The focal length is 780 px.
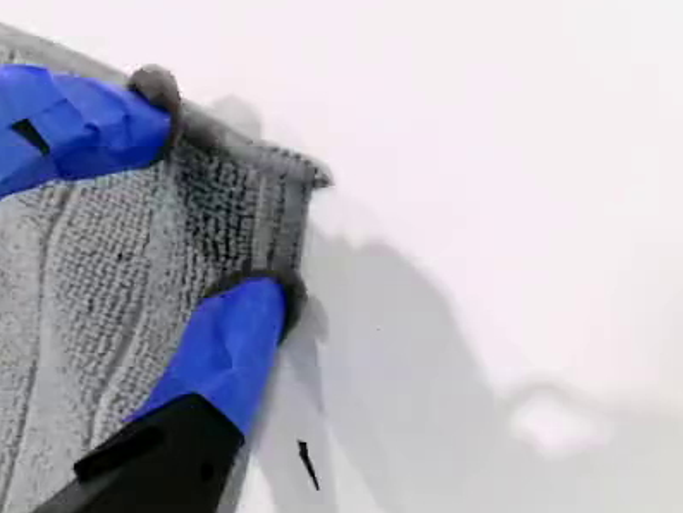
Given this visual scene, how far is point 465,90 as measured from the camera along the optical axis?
0.10 m

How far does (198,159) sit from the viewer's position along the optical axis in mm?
112

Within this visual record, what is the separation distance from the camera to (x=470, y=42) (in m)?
0.10

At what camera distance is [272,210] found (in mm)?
108

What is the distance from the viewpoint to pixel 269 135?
0.354 feet

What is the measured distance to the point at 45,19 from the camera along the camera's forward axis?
0.12 metres

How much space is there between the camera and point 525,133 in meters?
0.09

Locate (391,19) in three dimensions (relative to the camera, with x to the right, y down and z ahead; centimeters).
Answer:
(0.6, -3.0, 9.8)

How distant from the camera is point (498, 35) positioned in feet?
0.30

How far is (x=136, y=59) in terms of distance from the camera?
0.12 m
